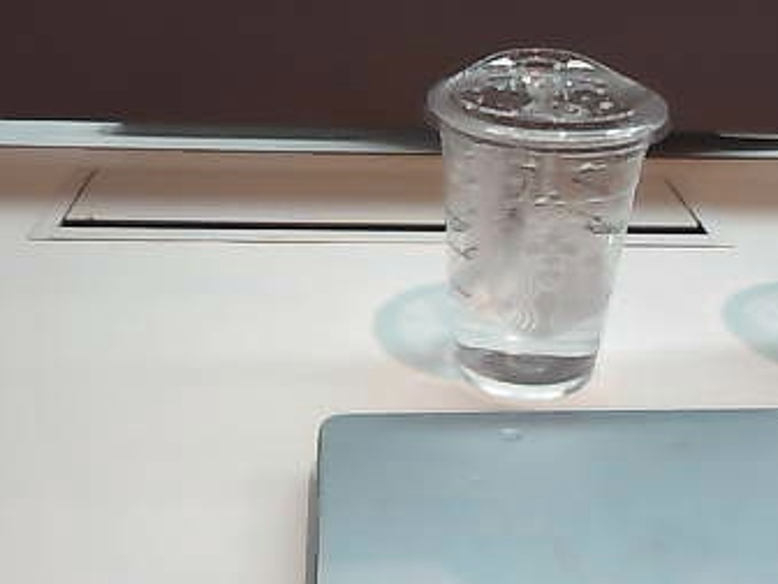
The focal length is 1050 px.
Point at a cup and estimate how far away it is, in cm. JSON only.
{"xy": [547, 133], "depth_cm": 38.9}
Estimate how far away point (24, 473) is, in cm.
39.2
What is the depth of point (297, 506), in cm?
38.0
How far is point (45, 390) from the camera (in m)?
0.444
